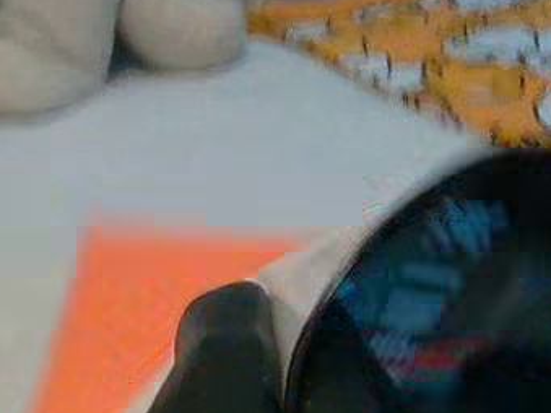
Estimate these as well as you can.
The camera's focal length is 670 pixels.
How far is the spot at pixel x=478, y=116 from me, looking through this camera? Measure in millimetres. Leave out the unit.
798
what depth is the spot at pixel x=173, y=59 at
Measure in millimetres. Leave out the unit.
995
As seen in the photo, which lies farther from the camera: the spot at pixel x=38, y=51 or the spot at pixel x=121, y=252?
spot at pixel x=38, y=51
